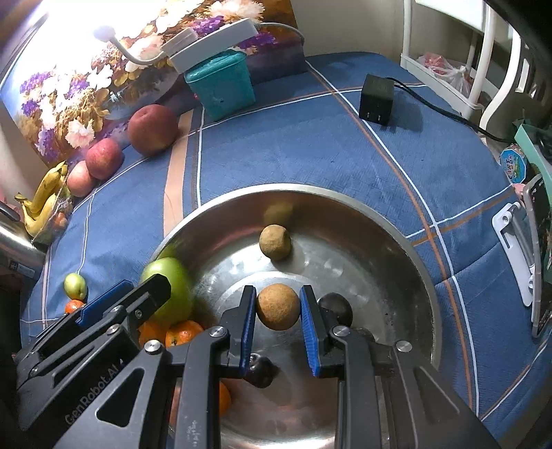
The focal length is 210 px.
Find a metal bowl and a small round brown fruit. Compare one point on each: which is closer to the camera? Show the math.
Metal bowl: pixel (347, 250), depth ≈ 15.2 cm
Small round brown fruit: pixel (278, 306), depth ≈ 10.9 cm
Depths: 10.9 < 15.2
Closer: small round brown fruit
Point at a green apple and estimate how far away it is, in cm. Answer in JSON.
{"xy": [177, 309], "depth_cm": 13.5}
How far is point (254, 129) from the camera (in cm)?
23.0
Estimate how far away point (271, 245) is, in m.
0.15
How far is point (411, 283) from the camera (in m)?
0.12
